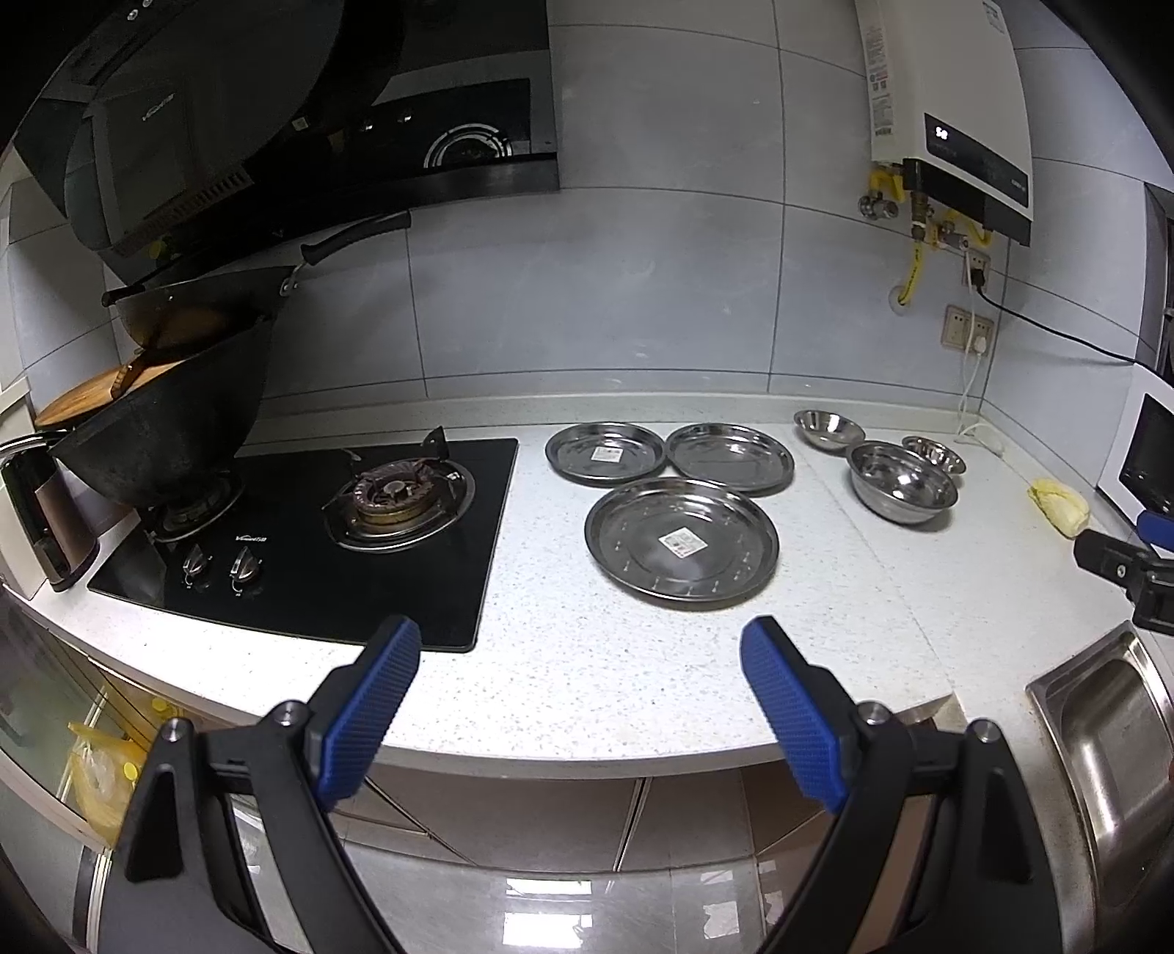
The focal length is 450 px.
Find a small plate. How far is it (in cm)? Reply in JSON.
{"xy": [601, 455], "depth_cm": 65.1}
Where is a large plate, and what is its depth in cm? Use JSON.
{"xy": [670, 538], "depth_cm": 49.2}
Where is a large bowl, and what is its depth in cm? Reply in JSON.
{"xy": [899, 485], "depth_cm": 54.5}
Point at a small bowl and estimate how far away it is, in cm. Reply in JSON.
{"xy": [829, 432], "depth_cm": 68.4}
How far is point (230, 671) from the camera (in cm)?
31.7
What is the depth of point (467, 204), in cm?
55.5
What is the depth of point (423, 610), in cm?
40.0
